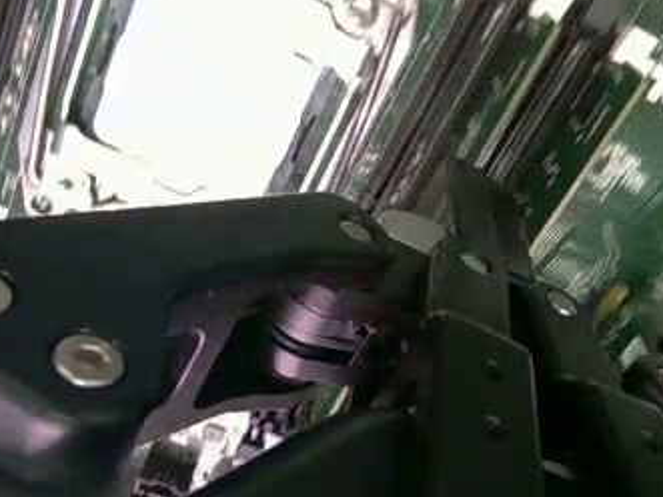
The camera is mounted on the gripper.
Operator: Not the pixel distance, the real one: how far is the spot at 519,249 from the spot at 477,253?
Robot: 0.014 metres
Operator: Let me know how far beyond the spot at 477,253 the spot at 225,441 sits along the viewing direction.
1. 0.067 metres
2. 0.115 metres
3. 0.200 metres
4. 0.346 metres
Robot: 2
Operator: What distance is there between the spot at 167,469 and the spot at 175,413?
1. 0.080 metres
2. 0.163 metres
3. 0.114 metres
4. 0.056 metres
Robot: 2
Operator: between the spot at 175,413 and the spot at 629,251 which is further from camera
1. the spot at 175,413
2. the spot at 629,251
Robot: 2
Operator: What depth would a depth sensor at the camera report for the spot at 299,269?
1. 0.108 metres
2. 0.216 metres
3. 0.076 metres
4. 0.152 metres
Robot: 1
